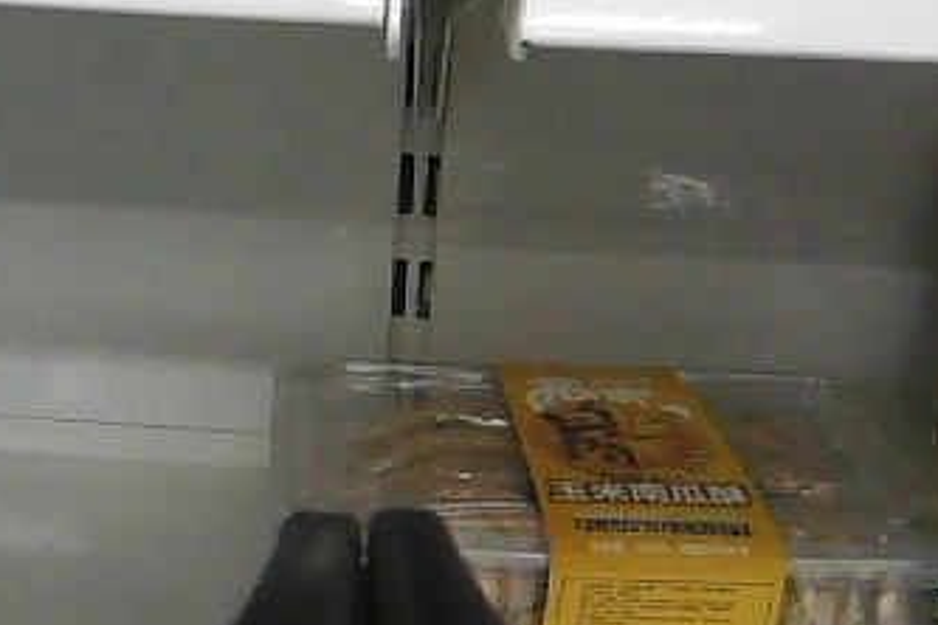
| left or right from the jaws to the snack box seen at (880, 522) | right |
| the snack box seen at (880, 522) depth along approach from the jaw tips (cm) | 29.3 |
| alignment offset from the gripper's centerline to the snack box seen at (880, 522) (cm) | right 17.0; down 17.1 |
